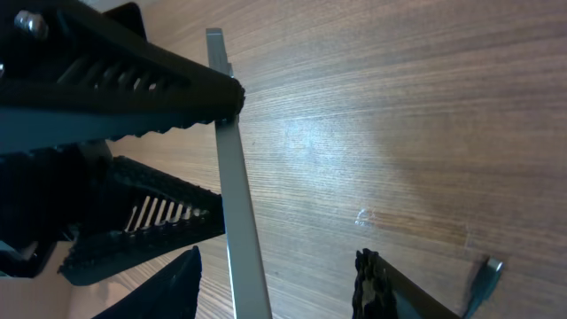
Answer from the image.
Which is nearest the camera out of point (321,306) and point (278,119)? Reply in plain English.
Of point (321,306) and point (278,119), the shallower in depth is point (321,306).

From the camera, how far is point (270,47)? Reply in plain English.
The range from the camera to point (270,47) is 38.5 cm.

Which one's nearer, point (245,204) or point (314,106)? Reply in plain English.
Comparing how far point (245,204) and point (314,106) are from the camera, the nearer is point (245,204).

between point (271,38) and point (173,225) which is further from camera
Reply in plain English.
Measured from the camera, the farther of point (271,38) and point (173,225) is point (271,38).

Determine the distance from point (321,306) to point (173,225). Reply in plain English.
From point (321,306) to point (173,225) it is 21.0 cm.

